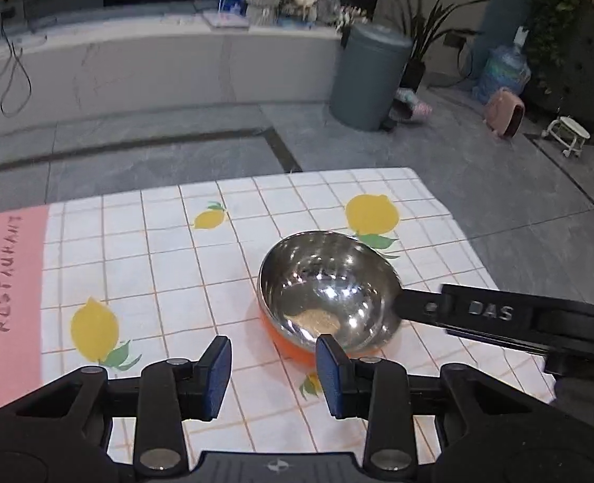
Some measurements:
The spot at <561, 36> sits 1.670 m from the camera.
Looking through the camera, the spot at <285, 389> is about 0.317 m away.
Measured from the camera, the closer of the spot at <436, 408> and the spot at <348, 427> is the spot at <436, 408>.
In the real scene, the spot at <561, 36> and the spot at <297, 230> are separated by 2.307 m, point to point.
